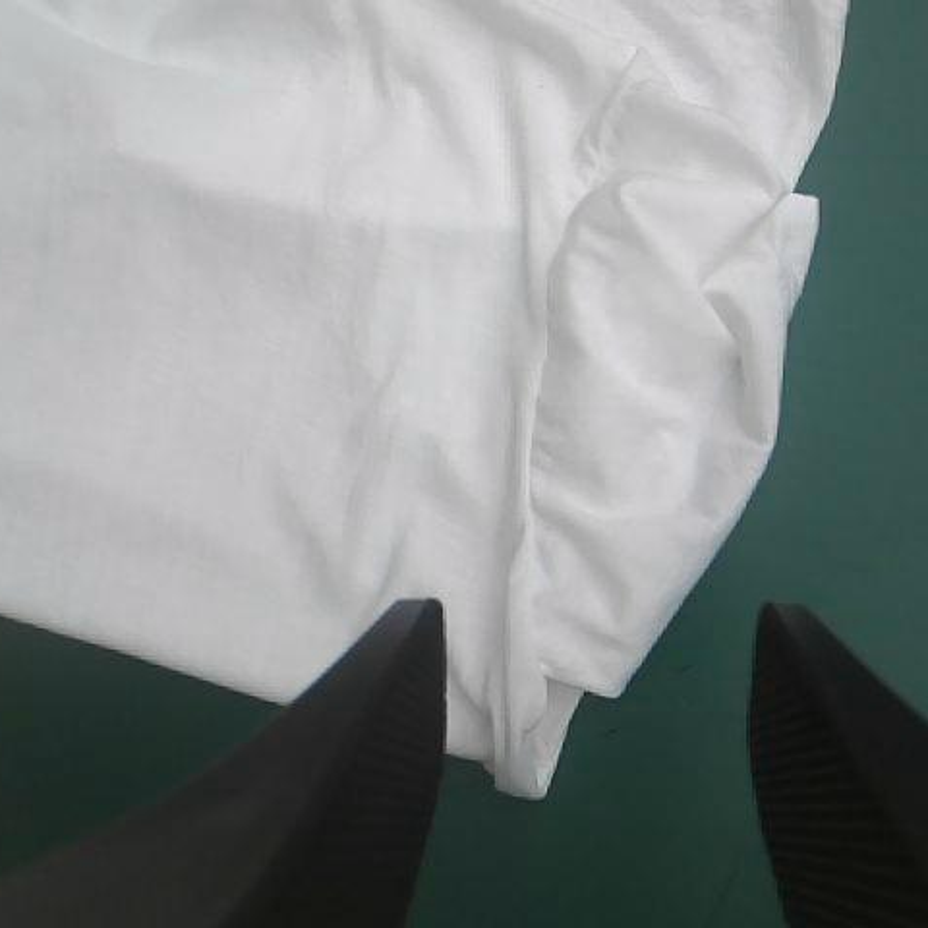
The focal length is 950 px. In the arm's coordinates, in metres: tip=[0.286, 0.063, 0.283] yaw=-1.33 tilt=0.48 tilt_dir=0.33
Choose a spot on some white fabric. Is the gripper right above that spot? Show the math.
White fabric: pixel (377, 300)
Going straight down, the gripper lands at: (614, 588)
Error right in the image ≈ -0.086 m
Error up in the image ≈ 0.096 m
Image right, in the arm's axes = (cos(yaw), sin(yaw)) = (cos(-1.33), sin(-1.33)) = (0.238, -0.971)
Image up, in the arm's axes = (-sin(yaw), cos(yaw)) = (0.971, 0.238)
Move = error right × image right + error up × image up = -0.086 × (0.238, -0.971) + 0.096 × (0.971, 0.238) = (0.073, 0.106) m
Goal = tip + move = (0.286, 0.063) + (0.073, 0.106) = (0.359, 0.169) m
Distance to move = √(0.073² + 0.106²) = 0.129 m
Lined up (within 0.02 m)? 0.129 ≥ 0.02, so no
